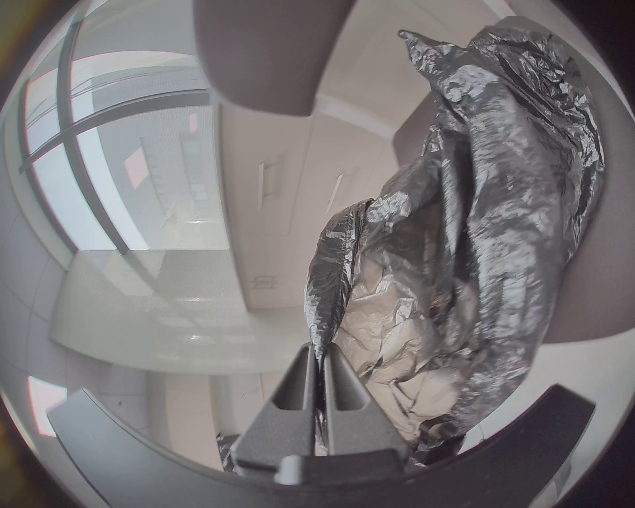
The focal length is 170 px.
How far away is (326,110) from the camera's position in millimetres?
249

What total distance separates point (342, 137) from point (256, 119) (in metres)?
0.223

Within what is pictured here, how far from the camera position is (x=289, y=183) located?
1.591 ft

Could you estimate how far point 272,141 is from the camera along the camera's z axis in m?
0.374

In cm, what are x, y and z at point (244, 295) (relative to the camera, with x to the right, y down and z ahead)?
(-45.0, 25.1, 101.2)

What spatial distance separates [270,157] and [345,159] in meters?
0.214

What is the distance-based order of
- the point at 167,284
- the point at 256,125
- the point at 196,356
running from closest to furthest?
the point at 256,125 → the point at 196,356 → the point at 167,284

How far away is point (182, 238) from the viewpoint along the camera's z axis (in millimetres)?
1172

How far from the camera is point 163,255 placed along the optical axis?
1.180 m

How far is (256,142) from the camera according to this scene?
366 mm

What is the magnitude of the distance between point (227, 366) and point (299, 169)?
3.859 feet

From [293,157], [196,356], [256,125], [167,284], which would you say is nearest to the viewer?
[256,125]

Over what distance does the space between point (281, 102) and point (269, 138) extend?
17.1 centimetres

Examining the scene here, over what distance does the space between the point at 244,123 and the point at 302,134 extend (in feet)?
0.474

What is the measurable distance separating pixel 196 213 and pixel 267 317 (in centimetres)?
88.6

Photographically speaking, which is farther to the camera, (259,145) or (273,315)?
(273,315)

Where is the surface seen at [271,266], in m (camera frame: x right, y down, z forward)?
(-0.220, 0.057, 0.824)

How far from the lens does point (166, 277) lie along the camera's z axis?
1092 millimetres

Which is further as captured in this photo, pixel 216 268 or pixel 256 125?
pixel 216 268

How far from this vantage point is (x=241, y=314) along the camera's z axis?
1.146 m

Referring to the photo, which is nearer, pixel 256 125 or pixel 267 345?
pixel 256 125

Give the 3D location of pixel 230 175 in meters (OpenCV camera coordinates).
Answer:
(-0.239, -0.220, 0.420)

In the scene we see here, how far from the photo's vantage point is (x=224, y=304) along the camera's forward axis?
3.759 ft
